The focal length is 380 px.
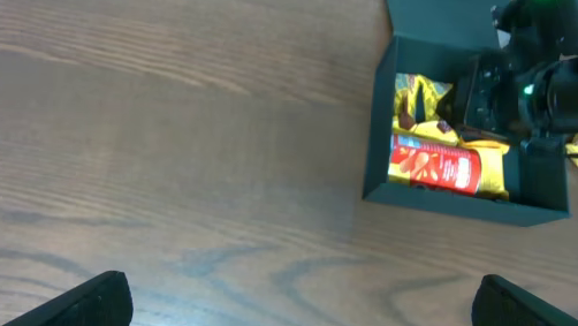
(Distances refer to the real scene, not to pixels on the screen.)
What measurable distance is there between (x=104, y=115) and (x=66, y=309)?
429 mm

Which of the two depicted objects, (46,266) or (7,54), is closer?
(46,266)

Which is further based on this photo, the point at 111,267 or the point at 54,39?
the point at 54,39

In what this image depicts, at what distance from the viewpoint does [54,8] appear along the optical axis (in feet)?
1.640

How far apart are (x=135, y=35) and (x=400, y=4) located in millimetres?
355

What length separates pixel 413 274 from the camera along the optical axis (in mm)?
414

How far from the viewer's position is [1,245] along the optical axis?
399mm

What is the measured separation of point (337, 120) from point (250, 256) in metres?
0.196

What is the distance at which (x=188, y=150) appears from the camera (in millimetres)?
446

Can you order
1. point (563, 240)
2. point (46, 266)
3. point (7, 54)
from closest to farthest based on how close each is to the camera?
point (46, 266)
point (563, 240)
point (7, 54)

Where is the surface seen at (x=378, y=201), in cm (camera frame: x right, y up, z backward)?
(10.3, -4.4, -43.0)

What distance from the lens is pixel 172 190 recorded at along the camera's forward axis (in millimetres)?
429

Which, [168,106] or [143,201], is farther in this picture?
[168,106]

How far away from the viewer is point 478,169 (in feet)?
1.258

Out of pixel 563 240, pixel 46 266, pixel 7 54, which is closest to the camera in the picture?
pixel 46 266

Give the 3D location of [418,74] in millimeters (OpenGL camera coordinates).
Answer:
(167, 114, -475)

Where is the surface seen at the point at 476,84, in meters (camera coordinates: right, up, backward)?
(0.160, 0.067, -0.313)

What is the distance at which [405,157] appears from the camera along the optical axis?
15.22 inches

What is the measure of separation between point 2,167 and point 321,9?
1.451ft

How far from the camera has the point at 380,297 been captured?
0.403 metres

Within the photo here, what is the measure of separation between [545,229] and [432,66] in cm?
24.1

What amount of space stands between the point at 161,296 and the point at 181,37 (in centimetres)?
32.3

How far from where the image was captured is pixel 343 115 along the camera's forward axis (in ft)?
1.554
